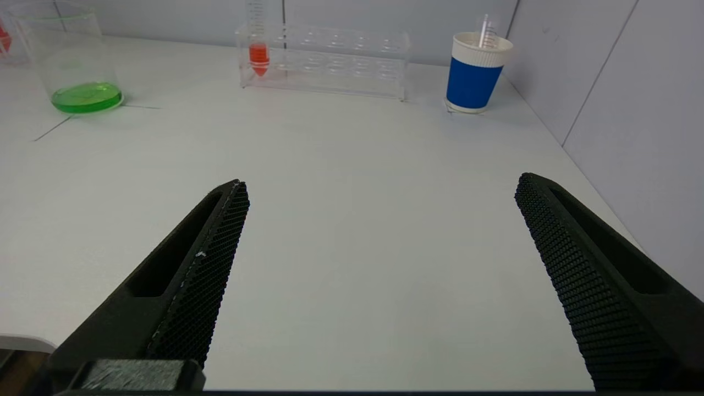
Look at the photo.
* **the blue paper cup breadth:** 6.3 centimeters
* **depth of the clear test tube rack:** 61.0 centimeters
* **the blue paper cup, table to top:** 9.0 centimeters
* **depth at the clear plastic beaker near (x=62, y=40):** 37.4 centimeters
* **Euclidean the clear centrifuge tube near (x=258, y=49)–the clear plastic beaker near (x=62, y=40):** 21.6 centimeters
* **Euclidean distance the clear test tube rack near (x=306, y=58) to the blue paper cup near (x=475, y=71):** 29.3 centimeters
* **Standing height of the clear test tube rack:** 3.3 centimeters
